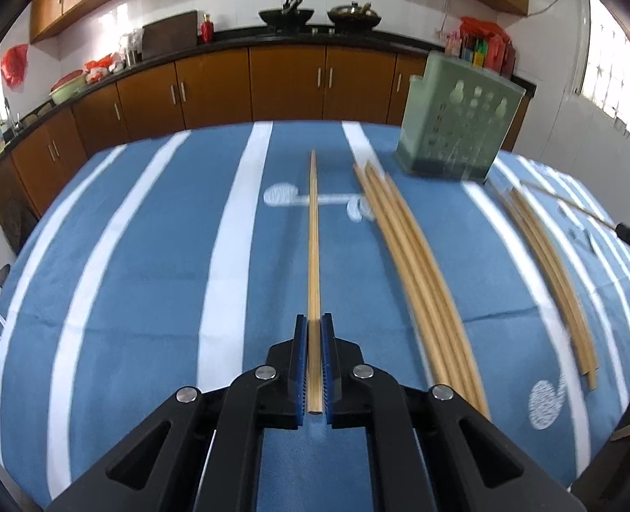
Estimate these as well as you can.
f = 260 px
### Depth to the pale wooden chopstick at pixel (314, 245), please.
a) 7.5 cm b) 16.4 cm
b

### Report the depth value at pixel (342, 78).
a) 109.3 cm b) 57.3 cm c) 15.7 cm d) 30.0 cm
a

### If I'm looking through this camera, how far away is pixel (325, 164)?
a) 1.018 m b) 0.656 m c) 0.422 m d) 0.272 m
d

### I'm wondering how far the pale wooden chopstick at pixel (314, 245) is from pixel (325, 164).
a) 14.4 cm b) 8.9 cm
a

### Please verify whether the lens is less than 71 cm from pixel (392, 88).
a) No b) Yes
a

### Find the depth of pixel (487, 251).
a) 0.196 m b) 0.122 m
a

